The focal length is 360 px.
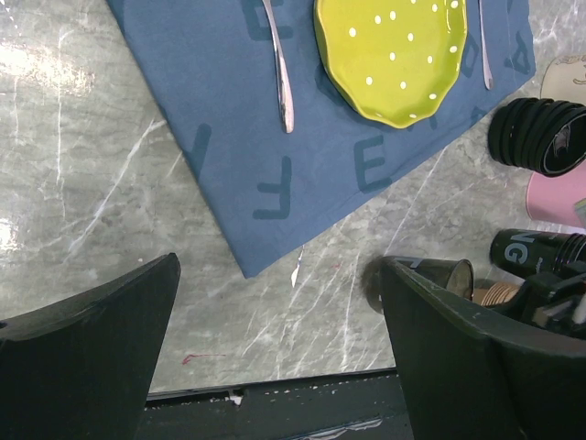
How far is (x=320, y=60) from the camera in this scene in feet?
1.05

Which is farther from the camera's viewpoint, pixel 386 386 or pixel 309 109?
pixel 386 386

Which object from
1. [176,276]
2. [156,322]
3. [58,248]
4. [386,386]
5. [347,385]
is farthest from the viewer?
[386,386]

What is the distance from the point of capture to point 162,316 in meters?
0.13

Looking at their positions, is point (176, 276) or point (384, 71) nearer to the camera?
point (176, 276)

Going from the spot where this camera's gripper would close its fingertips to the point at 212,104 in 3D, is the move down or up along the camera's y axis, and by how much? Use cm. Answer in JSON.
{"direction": "up", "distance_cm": 10.9}

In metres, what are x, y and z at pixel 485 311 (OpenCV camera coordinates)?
(0.050, 0.023, 0.091)

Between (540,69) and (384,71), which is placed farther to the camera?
(540,69)

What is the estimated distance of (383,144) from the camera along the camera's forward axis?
38.3cm

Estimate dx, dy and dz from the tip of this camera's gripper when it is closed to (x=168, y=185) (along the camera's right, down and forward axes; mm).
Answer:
(-91, -46, 131)

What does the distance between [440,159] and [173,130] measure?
326 mm

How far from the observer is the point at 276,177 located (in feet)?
1.05

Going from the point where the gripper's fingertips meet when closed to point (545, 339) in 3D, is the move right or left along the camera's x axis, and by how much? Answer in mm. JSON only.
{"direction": "right", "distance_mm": 56}

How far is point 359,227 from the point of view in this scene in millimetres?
395

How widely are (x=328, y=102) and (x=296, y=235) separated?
12.8 centimetres

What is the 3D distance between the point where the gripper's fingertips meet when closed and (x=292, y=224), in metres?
0.19

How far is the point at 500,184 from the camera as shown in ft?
1.72

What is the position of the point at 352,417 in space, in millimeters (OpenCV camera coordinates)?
(77, 248, 453)

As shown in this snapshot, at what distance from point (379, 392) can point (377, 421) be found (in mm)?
41

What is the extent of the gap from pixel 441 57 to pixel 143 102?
31.7cm

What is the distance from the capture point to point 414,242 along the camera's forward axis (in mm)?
449

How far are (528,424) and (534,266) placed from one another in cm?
51.4

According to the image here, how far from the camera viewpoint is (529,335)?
7.3 centimetres

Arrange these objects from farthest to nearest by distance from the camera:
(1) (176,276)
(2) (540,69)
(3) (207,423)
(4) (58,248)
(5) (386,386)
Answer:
(2) (540,69) → (5) (386,386) → (3) (207,423) → (4) (58,248) → (1) (176,276)

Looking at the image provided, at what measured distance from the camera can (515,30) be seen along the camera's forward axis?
1.521ft

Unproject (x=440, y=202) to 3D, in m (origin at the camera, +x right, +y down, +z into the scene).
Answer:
(0.192, -0.026, 0.460)

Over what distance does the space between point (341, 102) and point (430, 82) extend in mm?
119
